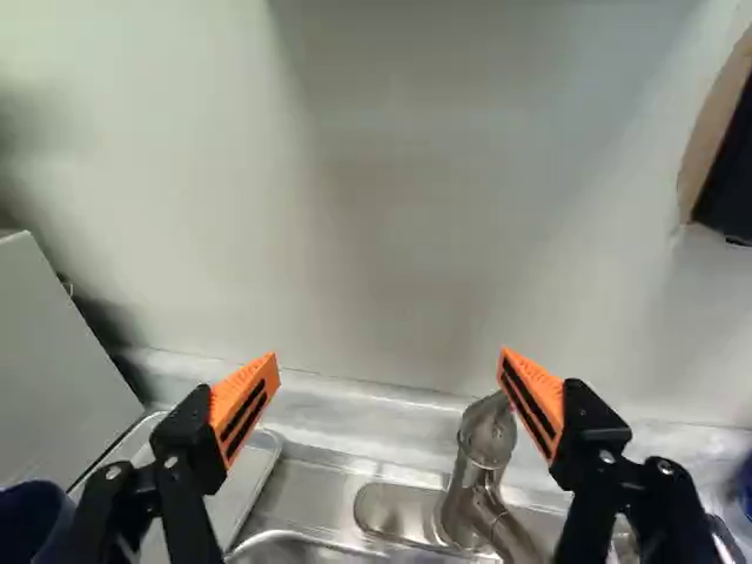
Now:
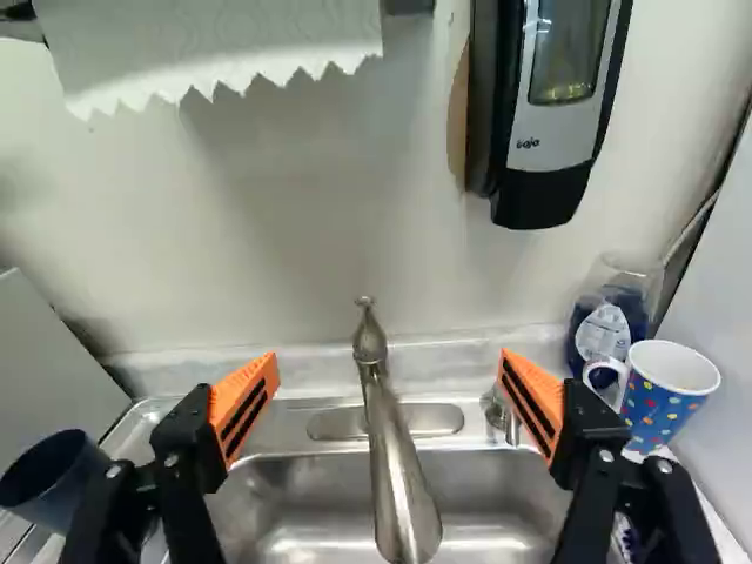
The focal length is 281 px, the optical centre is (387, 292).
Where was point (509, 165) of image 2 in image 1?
out of view
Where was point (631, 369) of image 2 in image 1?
out of view
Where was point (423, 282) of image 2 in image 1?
[562, 342]
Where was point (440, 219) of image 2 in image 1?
[630, 258]
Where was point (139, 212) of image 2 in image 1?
[190, 179]
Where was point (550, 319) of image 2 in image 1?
[727, 422]
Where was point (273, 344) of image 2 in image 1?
[326, 377]
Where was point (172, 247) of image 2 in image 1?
[224, 234]
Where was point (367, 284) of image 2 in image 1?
[480, 332]
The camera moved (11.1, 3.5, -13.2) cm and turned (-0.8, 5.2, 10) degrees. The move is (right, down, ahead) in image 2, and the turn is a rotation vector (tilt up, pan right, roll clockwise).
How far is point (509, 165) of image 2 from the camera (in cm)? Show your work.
Match in image 1: out of view, so can't triangulate
Estimated depth ≈ 27.0 cm
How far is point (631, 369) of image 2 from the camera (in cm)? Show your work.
Match in image 1: out of view, so can't triangulate
Estimated depth ≈ 34.4 cm
